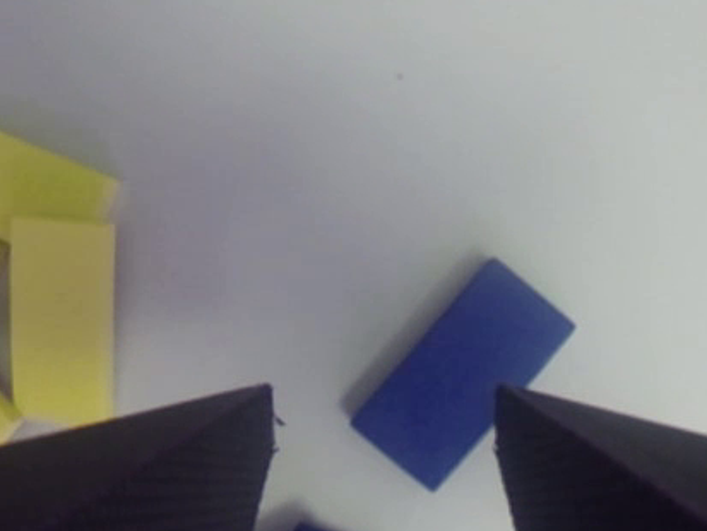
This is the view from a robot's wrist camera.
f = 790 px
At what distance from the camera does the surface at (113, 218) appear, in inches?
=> 6.2 inches
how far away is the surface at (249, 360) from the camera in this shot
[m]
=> 0.154 metres
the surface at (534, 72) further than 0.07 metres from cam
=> yes
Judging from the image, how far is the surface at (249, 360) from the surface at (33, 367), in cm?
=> 4.4 centimetres
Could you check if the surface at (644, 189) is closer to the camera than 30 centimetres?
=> yes
